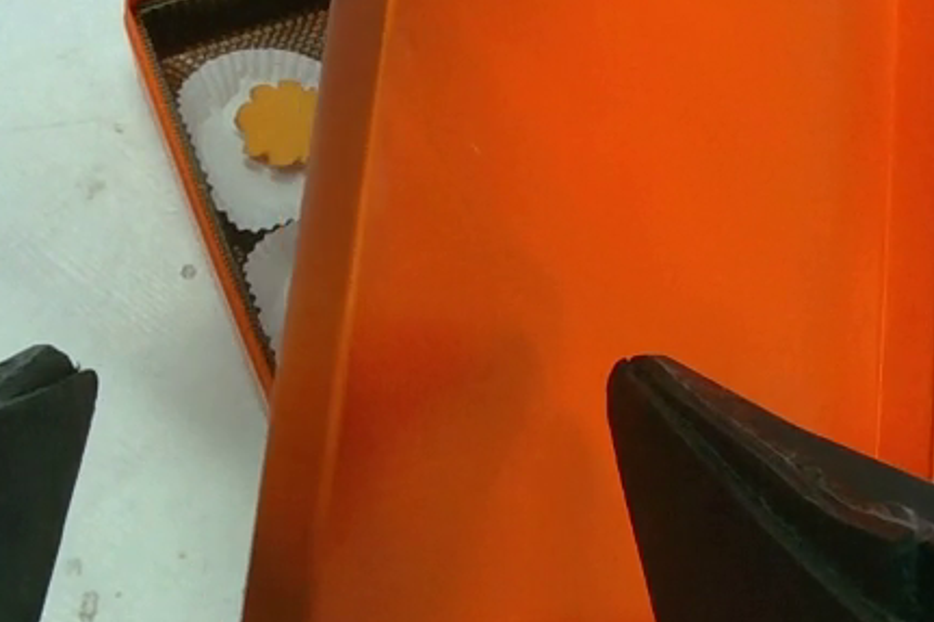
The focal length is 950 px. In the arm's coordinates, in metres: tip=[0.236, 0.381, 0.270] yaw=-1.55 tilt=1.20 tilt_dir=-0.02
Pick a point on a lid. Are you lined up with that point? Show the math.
Lid: pixel (646, 165)
Going straight down, the gripper lands at: (345, 365)
Error right in the picture ≈ 0.064 m
Error up in the picture ≈ 0.049 m
Picture right, in the arm's axes = (cos(yaw), sin(yaw)) = (cos(-1.55), sin(-1.55)) = (0.021, -1.000)
Picture up, in the arm's axes = (-sin(yaw), cos(yaw)) = (1.000, 0.021)
Move = error right × picture right + error up × picture up = 0.064 × (0.021, -1.000) + 0.049 × (1.000, 0.021) = (0.050, -0.063) m
Goal = tip + move = (0.236, 0.381) + (0.050, -0.063) = (0.286, 0.318) m
Length of the move = √(0.050² + (-0.063)²) = 0.080 m
Lined up (within 0.02 m)? 0.080 ≥ 0.02, so no
